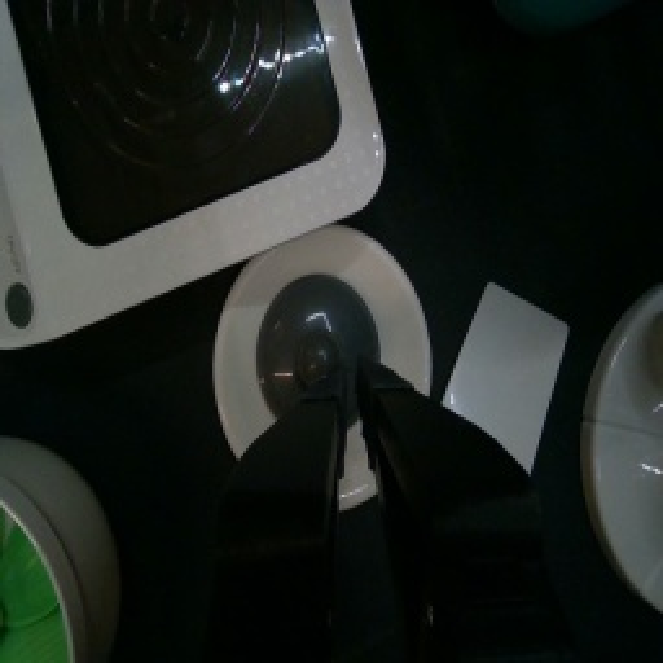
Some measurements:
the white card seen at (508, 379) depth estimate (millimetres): 194
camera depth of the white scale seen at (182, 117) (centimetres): 16
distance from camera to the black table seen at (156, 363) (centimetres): 19
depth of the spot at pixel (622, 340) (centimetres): 19
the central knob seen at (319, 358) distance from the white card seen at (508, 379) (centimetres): 9
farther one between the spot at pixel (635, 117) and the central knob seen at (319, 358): spot at pixel (635, 117)
